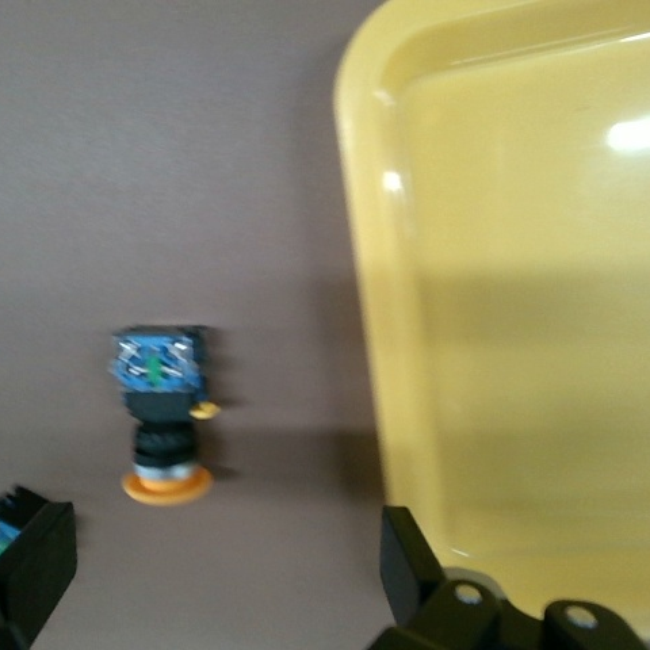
How far would the fingers have to move in a straight line to touch the yellow tray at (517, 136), in cm?
18.4

